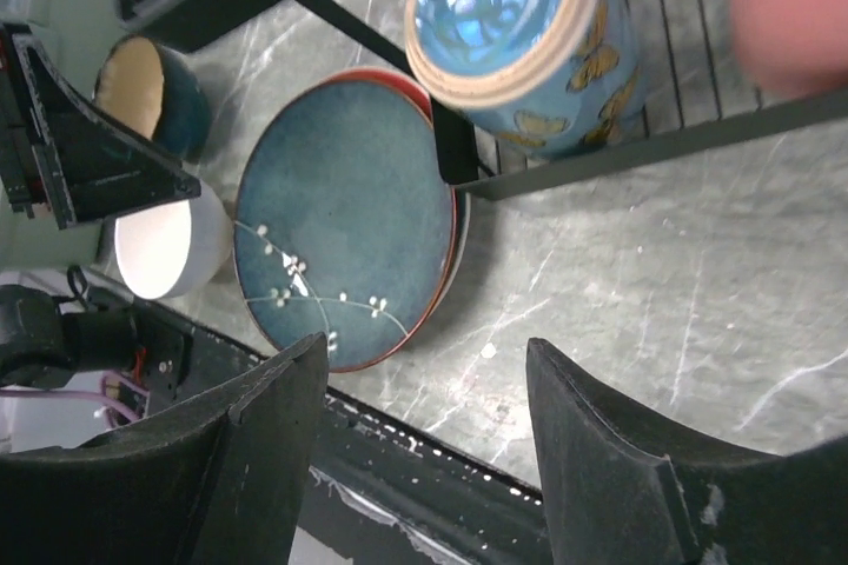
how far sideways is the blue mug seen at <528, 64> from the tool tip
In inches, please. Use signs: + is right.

1.4

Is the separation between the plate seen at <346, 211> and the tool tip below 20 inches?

Yes.

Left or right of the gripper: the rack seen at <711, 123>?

right

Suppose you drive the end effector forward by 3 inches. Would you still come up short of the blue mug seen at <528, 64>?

Yes.

